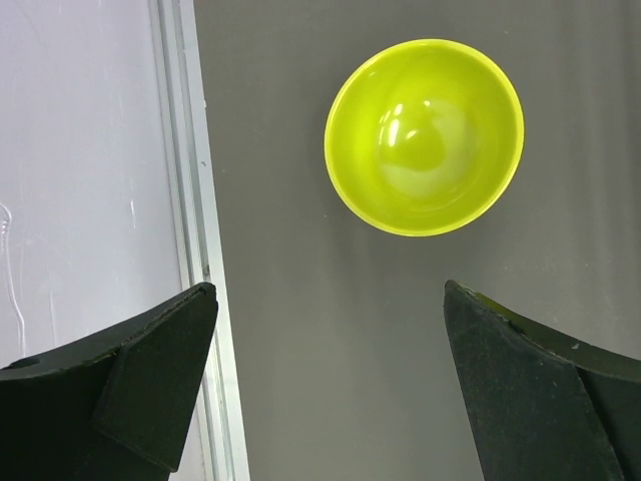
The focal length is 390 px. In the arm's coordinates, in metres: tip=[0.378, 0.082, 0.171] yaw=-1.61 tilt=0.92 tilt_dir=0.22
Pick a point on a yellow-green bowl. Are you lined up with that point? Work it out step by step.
Yellow-green bowl: at (423, 135)
Spot straight below the gripper: (395, 268)
Offset right in the picture ≈ 0.024 m
Offset up in the picture ≈ 0.089 m
Picture right, in the arm's axes = (cos(yaw), sin(yaw)) = (cos(-1.61), sin(-1.61)) = (-0.039, -0.999)
Picture up, in the arm's axes = (-sin(yaw), cos(yaw)) = (0.999, -0.039)
Move = offset right × picture right + offset up × picture up = 0.024 × (-0.039, -0.999) + 0.089 × (0.999, -0.039) = (0.088, -0.027) m
New position = tip + move = (0.378, 0.082) + (0.088, -0.027) = (0.466, 0.055) m
Distance to move = √(0.088² + (-0.027)²) = 0.092 m
Lined up (within 0.02 m)? 0.092 ≥ 0.02, so no
